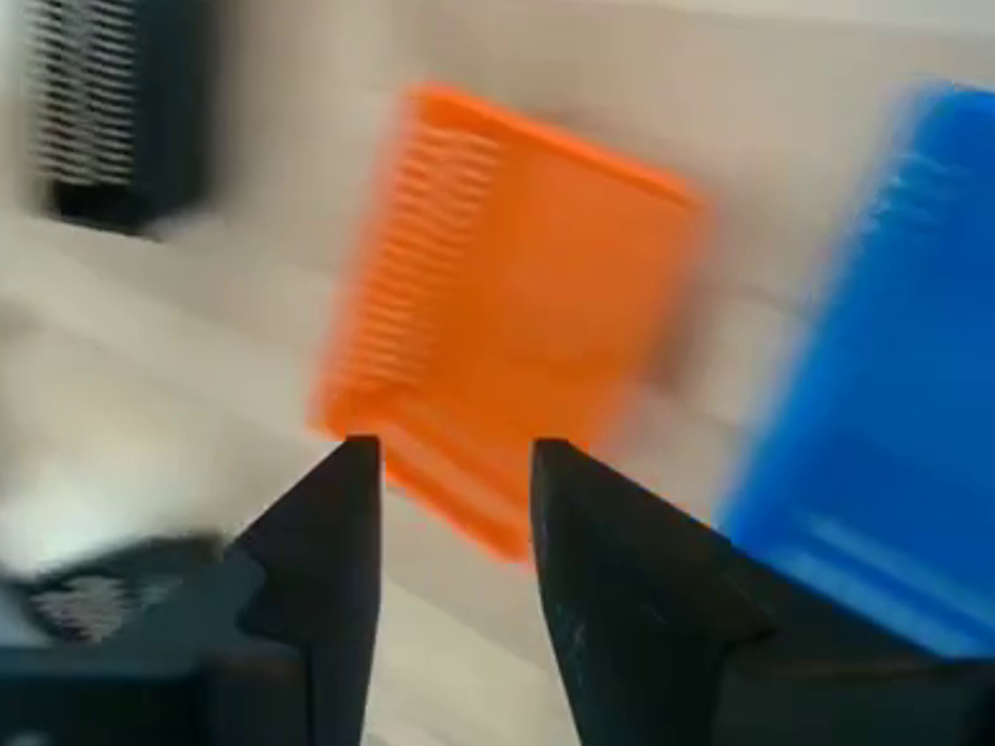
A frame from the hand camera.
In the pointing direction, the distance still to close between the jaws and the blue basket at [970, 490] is 13.3 centimeters.
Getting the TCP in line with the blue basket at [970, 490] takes 18.1 centimeters to the right and 8.5 centimeters down.
